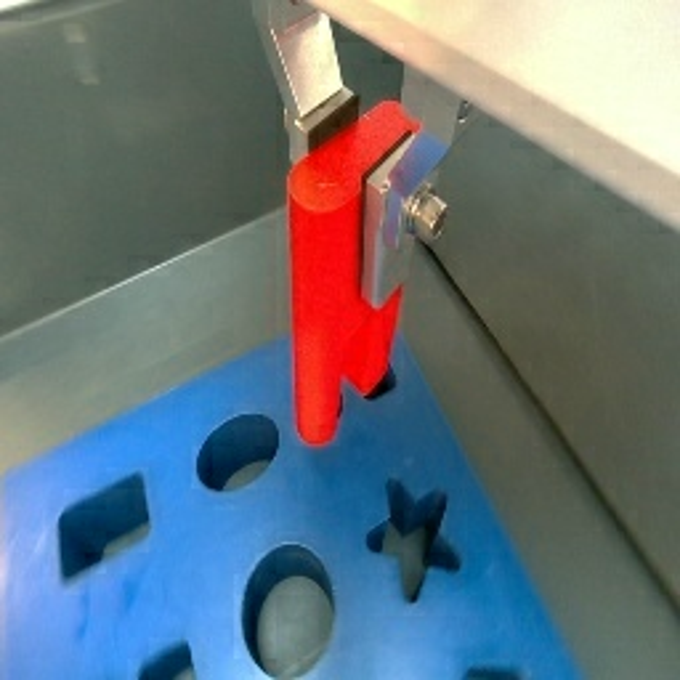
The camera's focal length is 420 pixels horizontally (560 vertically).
Input: Please tell me the depth of the spot at pixel (115, 248) as seen from the camera. Use millimeters. Answer in a sentence.
Output: It's roughly 331 millimetres from the lens.
Input: Give the depth of the spot at pixel (338, 498) relative to the camera. Use millimeters. Answer in a sentence.
Output: It's about 214 millimetres away.
Input: How far is it from the spot at pixel (227, 338) over to the spot at pixel (38, 126)? Use millimeters. Tell me briefly.
Output: ~164 millimetres
Input: Tell me how far into the scene the spot at pixel (317, 195) sits, measured from the camera. Use millimeters. Answer in a sentence.
Output: I'd say 116 millimetres.
Input: distance from camera to the spot at pixel (224, 545)? Use millimeters. Answer in a sentence.
Output: I'd estimate 203 millimetres.
Input: How far off is the spot at pixel (418, 492) from whoever took this picture? Use millimeters. Answer in a sentence.
Output: I'd estimate 215 millimetres.
